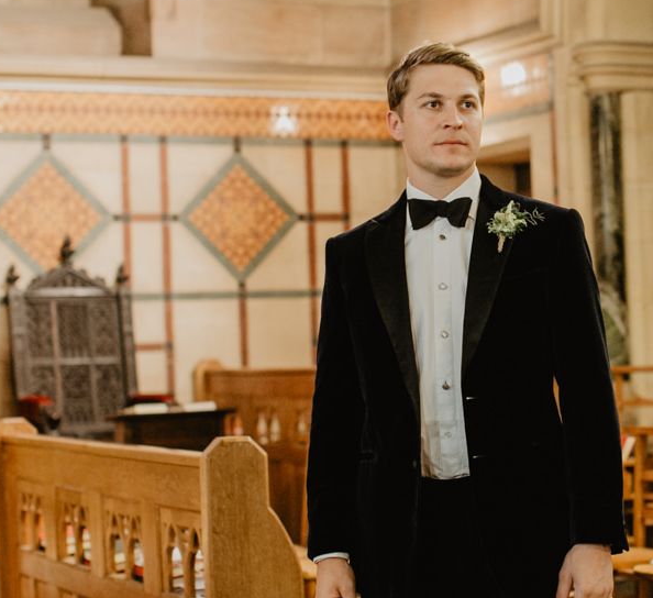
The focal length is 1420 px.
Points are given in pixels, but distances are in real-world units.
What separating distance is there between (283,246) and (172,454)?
6.80m

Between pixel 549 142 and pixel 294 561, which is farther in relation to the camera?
pixel 549 142

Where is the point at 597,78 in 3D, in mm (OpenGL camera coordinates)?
(1713, 1393, -8966)

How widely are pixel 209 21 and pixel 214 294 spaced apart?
201cm

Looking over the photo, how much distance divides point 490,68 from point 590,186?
124 centimetres

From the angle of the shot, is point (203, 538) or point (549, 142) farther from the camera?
point (549, 142)

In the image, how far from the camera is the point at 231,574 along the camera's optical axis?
12.0ft

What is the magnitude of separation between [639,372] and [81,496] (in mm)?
4829

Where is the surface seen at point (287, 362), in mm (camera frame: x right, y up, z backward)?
(-292, -473, -10635)

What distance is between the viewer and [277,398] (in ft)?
27.1

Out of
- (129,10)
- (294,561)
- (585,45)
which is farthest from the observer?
(129,10)

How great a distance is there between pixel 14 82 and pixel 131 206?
1188 mm

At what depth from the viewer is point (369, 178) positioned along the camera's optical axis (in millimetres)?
10974

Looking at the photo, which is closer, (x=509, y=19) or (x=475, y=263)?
(x=475, y=263)

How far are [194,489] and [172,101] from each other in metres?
6.86

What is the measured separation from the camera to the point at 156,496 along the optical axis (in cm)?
407

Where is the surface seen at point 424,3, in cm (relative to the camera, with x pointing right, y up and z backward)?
(73, 219, -1054)

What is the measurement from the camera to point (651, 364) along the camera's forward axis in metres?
9.00

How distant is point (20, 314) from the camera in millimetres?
9698

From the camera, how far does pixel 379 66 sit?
10965 mm

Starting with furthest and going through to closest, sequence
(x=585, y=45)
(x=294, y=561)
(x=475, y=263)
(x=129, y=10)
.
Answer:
1. (x=129, y=10)
2. (x=585, y=45)
3. (x=294, y=561)
4. (x=475, y=263)

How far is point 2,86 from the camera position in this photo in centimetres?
994

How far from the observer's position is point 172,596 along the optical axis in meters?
3.99
